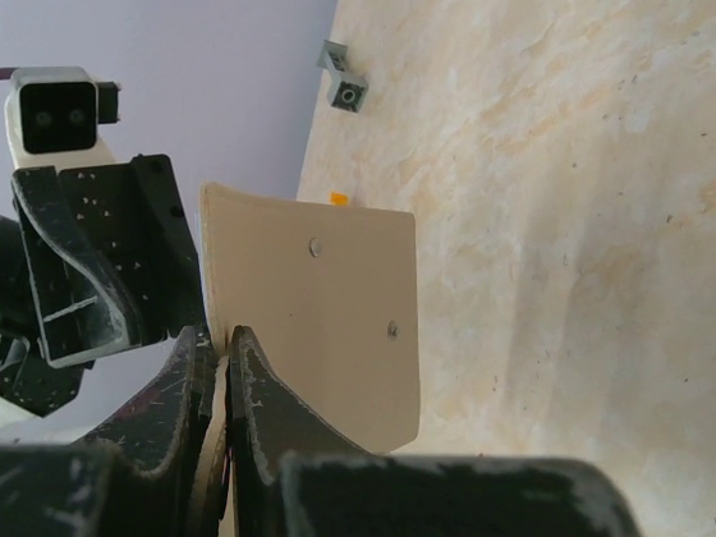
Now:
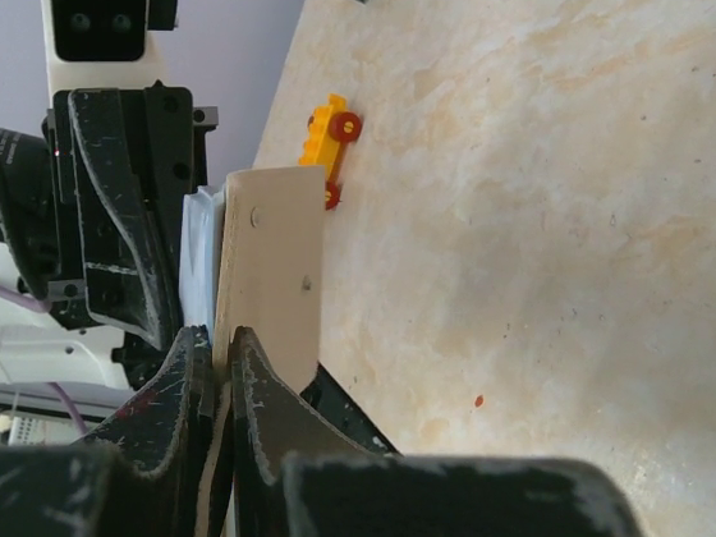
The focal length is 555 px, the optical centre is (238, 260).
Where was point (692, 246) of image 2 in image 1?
[630, 270]
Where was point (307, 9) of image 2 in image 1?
[314, 126]
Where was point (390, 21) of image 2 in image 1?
[376, 123]
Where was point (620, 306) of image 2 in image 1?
[583, 339]
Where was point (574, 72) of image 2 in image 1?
[517, 137]
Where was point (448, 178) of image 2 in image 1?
[433, 249]
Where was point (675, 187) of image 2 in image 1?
[608, 219]
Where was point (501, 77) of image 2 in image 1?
[464, 153]
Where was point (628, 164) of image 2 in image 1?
[569, 207]
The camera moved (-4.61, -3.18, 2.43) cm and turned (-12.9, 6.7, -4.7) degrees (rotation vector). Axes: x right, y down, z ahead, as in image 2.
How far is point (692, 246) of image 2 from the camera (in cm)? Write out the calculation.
In image 1: (630, 270)
Lens distortion: too large to triangulate
Depth by eye ~ 22.5 cm
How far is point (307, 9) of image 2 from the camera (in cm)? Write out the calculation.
In image 1: (314, 126)
Lens distortion: small
With the camera's turn undone = (314, 126) rotated by (12.9, -6.7, 4.7) degrees = (269, -9)
Shift in x = 269 - 307 = -38 px
Pixels from centre = 269 - 238 = 31 px
Depth = (focal length * move right - pixels from centre * move ahead) / shift = (555 * (-4.61) - 31 * 2.43) / (-38) = (-2558.55 - 75.33) / (-38) = -2633.88 / (-38) = 69.3 cm
